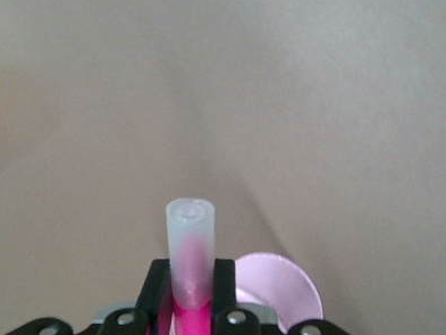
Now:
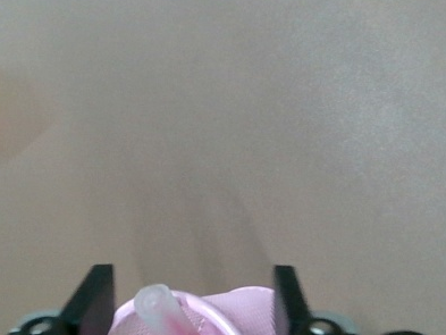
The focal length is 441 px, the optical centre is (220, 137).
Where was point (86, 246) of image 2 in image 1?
[115, 239]
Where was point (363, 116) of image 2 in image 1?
[364, 132]
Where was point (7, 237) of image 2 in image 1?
[33, 230]
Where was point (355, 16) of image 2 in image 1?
[356, 39]
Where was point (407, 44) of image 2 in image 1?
[402, 70]
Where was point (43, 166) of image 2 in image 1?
[60, 164]
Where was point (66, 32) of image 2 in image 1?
[65, 29]
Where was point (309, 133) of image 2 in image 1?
[316, 145]
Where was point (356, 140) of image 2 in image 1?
[358, 153]
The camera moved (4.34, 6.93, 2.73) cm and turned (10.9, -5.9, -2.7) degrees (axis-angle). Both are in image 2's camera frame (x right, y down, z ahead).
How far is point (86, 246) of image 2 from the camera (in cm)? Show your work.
Match in image 1: (115, 239)
Lens distortion: small
Without the rotation = (115, 239) rotated by (-10.9, 5.9, 2.7) degrees = (150, 325)
Parallax in y = 325 - 246 = 79 px
Pixels from centre = 325 - 137 = 188 px
Depth = (focal length * move down - pixels from centre * move ahead) / parallax = (441 * 6.93 - 188 * 2.73) / 79 = (3056.13 - 513.24) / 79 = 2542.89 / 79 = 32.2 cm
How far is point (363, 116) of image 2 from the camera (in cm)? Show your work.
Match in image 1: (364, 132)
Lens distortion: small
Without the rotation = (364, 132) rotated by (-10.9, 5.9, 2.7) degrees = (417, 227)
Parallax in y = 227 - 116 = 111 px
Pixels from centre = 227 - 137 = 90 px
Depth = (focal length * move down - pixels from centre * move ahead) / parallax = (441 * 6.93 - 90 * 2.73) / 111 = (3056.13 - 245.7) / 111 = 2810.43 / 111 = 25.3 cm
